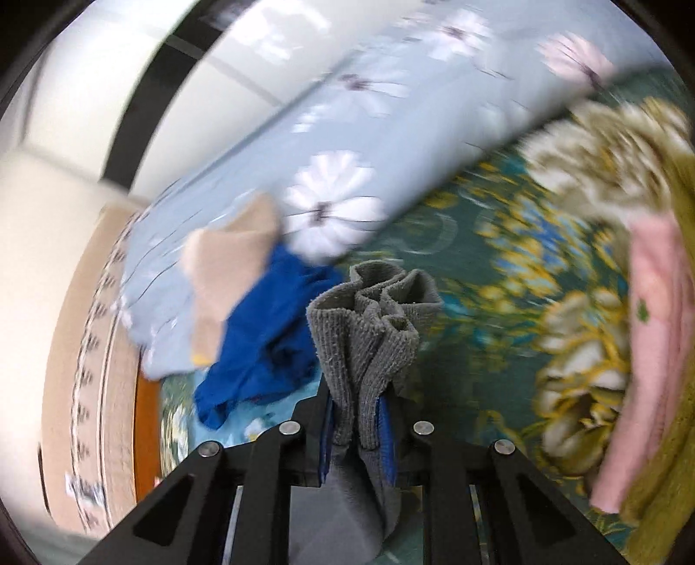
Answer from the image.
Can you tell how far the spot at 253,373 is from the camera in cm? Roughly is fine.
Answer:
37 centimeters.
What's the depth of the spot at 493,168 in this frame in cm? Roughly is fine.
Answer:
25 centimeters.
How much extra distance from the camera does the spot at 186,249 have compared with the spot at 464,364 in cm? Roughly is fine.
Answer:
16 centimeters.
What's the camera depth reading for the spot at 467,378 in cm? Roughly is fine.
Answer:
22 centimeters.
The spot at 186,249 to the spot at 253,373, how far in cm? Roughly is fine.
Answer:
24 centimeters.
How much extra distance from the camera does the spot at 464,153 have compared with the spot at 407,441 in cm? Roughly is fine.
Answer:
17 centimeters.
